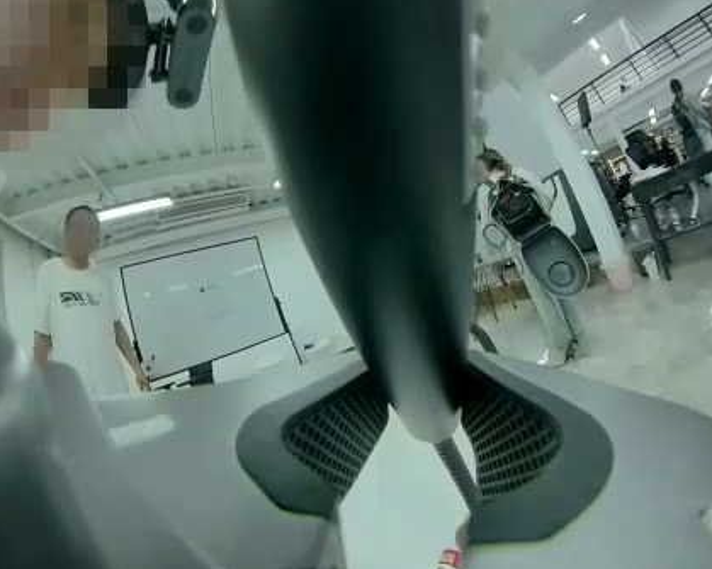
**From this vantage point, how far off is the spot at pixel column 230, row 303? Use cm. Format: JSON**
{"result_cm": 225}

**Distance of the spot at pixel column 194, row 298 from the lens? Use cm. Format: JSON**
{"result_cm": 215}

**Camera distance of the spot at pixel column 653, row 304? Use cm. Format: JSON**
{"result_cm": 108}

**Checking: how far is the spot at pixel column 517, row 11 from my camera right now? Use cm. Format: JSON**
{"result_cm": 125}

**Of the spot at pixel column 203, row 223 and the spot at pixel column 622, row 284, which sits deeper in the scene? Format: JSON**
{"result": "spot at pixel column 203, row 223"}

